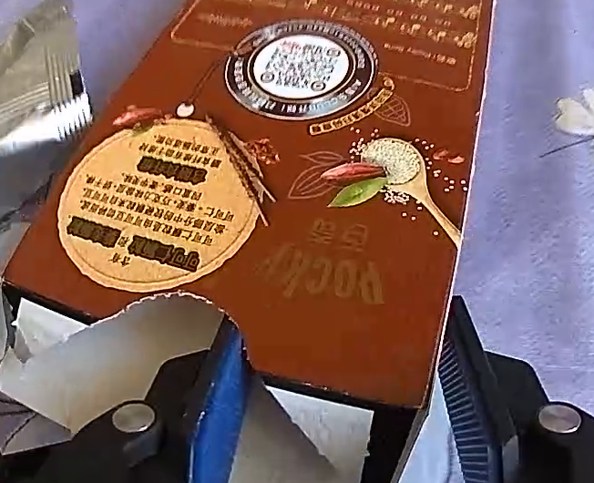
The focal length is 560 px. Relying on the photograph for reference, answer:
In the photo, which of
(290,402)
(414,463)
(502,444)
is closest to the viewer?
(502,444)

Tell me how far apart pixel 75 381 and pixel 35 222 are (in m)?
0.039

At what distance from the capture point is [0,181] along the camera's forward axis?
16.7 cm

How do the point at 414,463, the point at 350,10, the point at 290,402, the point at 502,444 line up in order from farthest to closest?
1. the point at 350,10
2. the point at 414,463
3. the point at 290,402
4. the point at 502,444

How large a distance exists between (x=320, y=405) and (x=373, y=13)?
0.406 ft

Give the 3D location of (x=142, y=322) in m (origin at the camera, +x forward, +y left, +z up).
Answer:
(0.117, 0.033, -0.018)

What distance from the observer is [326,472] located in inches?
4.49

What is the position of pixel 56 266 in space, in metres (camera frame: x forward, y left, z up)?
(0.121, 0.055, -0.007)

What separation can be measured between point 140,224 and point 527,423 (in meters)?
0.091

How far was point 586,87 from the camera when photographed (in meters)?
0.186

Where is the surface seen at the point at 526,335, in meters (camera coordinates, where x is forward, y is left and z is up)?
(0.148, -0.064, -0.028)

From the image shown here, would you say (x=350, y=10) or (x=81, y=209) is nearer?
(x=81, y=209)

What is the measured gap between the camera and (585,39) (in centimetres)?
19.7

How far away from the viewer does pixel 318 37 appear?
161mm

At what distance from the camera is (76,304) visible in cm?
11.7

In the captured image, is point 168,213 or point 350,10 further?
point 350,10

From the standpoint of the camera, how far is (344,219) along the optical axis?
12.6 cm

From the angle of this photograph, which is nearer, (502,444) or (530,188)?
(502,444)

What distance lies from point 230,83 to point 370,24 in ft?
0.165

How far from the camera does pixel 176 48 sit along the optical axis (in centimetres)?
15.8

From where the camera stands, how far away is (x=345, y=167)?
0.440ft

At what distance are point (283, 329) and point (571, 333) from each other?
0.287ft
